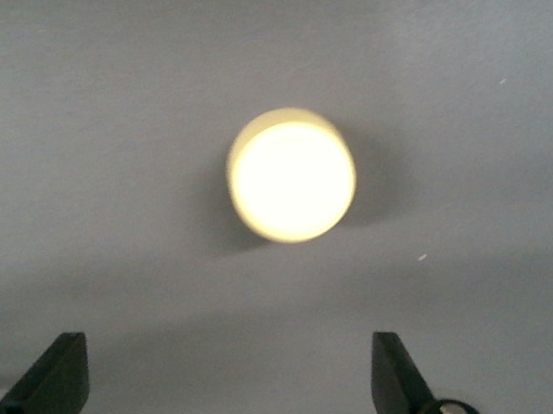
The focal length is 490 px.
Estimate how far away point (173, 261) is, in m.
0.32
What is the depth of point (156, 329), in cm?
32.1
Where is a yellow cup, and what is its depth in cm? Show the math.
Location: (292, 176)
Edge pixels: (232, 204), (347, 146)
Size in the image = sqrt((347 - 232)^2 + (204 - 146)^2) = 129 px
Real size ≈ 6.2 cm
Depth = focal length * real size / size in the image = 490 * 6.2 / 129 = 23.6 cm
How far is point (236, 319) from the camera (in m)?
0.32
